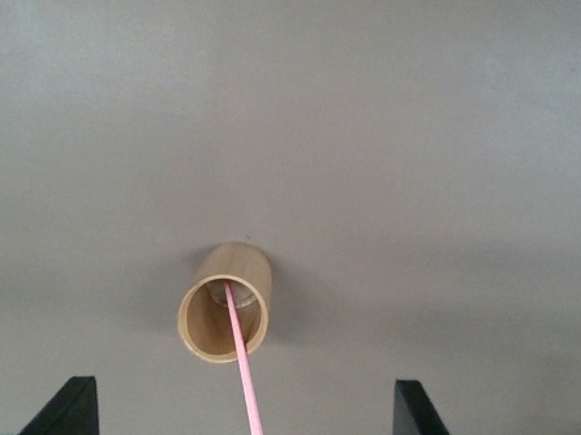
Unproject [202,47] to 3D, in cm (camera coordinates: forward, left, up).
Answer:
(51.3, 9.1, 17.5)

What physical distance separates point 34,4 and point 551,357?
68.2cm

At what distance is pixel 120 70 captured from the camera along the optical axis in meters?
0.517

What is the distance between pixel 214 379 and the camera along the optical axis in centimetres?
58.5

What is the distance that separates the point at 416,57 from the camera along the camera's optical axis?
516 mm

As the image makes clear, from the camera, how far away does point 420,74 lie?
51.9 cm

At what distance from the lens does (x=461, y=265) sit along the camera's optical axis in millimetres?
559

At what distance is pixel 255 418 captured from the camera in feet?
1.271

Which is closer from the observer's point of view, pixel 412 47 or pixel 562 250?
pixel 412 47

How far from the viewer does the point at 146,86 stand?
0.520 m

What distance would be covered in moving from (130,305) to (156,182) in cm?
14.4

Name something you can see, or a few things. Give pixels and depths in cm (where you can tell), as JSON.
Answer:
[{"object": "tan-brown cup", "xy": [226, 319]}, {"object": "pale-pink chopstick", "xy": [242, 362], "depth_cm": 42.3}]

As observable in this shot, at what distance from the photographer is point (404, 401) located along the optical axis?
0.135m

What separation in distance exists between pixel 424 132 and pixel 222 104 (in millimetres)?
214

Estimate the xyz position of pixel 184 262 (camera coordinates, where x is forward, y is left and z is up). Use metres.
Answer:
(0.557, 0.117, -0.049)

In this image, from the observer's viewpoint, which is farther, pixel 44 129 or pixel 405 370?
pixel 405 370

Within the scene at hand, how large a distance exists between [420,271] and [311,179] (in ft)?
0.520

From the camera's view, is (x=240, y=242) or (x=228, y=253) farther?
(x=240, y=242)
